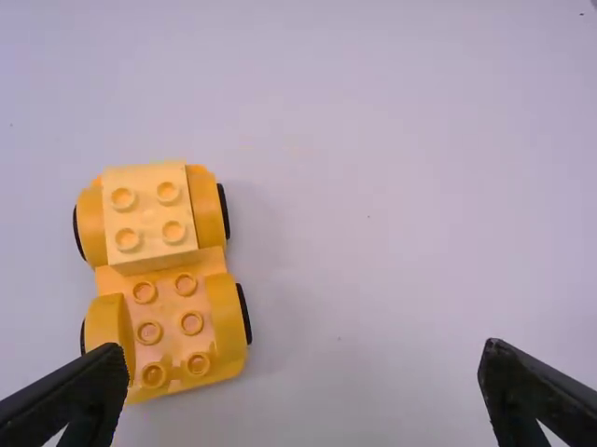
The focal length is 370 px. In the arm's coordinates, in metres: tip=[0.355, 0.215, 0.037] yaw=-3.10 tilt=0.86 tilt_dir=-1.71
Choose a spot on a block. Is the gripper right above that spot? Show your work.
Block: pixel (145, 199)
Spot straight below the gripper: (268, 368)
Error right in the picture ≈ -0.054 m
Error up in the picture ≈ 0.058 m
Picture right, in the arm's axes = (cos(yaw), sin(yaw)) = (cos(-3.10), sin(-3.10)) = (-0.999, -0.042)
Picture up, in the arm's axes = (-sin(yaw), cos(yaw)) = (0.042, -0.999)
Move = error right * picture right + error up * picture up = -0.054 * (-0.999, -0.042) + 0.058 * (0.042, -0.999) = (0.056, -0.056) m
New position = tip + move = (0.355, 0.215) + (0.056, -0.056) = (0.411, 0.159) m
Length of the move = sqrt(0.056^2 + (-0.056)^2) = 0.079 m
Lined up (within 0.02 m)? 0.079 >= 0.02, so no
